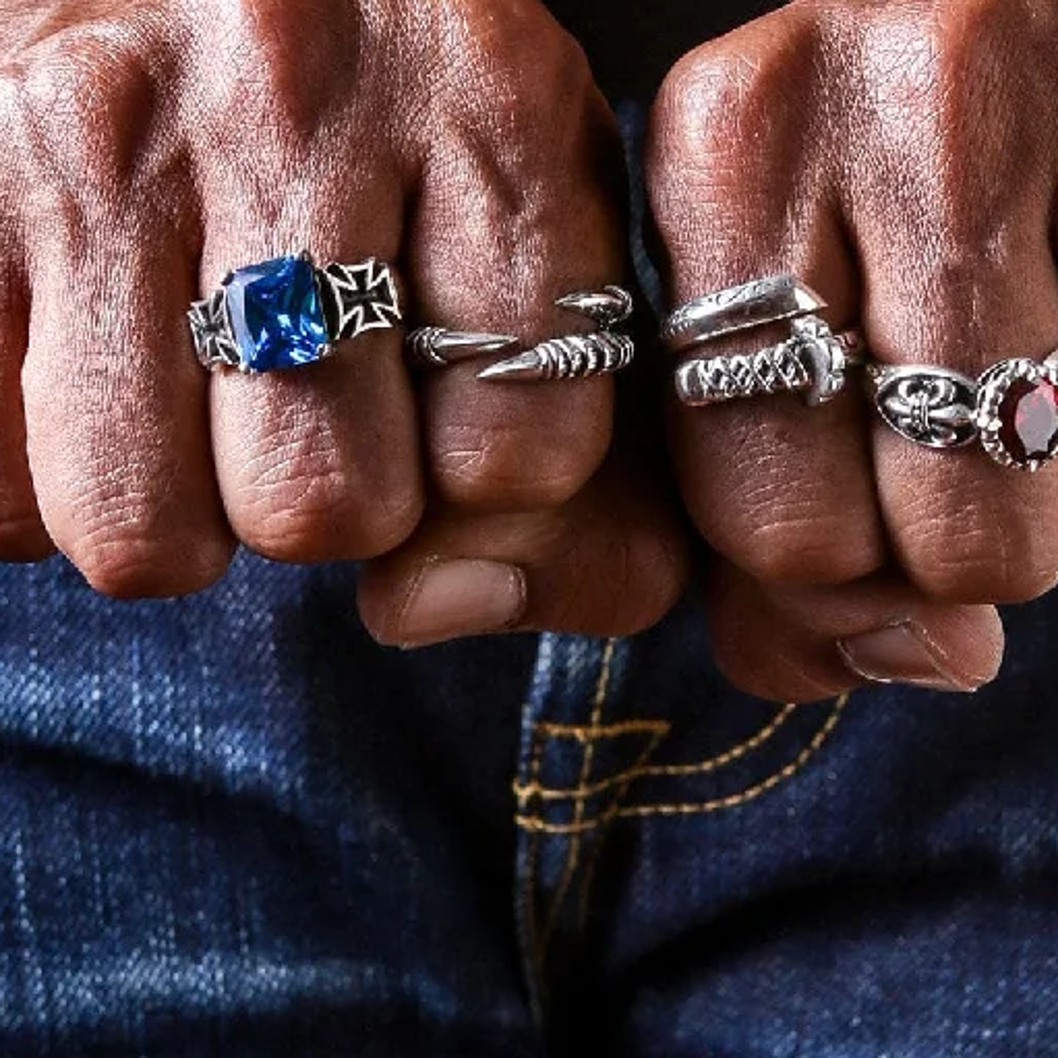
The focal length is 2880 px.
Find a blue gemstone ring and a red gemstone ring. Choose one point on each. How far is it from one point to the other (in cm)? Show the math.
Blue gemstone ring: at (290, 311), depth ~ 31.8 cm
Red gemstone ring: at (990, 404), depth ~ 32.2 cm
Offset in the image plane ~ 7.8 cm
Depth offset = 32.2 - 31.8 = 0.4 cm
Straight-line distance = sqrt(offset in the image plane**2 + depth offset**2) = sqrt(7.8**2 + 0.4**2) = 7.8 cm
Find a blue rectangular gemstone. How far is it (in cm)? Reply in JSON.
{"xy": [276, 313], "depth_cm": 31.7}
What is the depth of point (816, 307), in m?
0.33
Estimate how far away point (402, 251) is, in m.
0.33
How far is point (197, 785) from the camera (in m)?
0.40
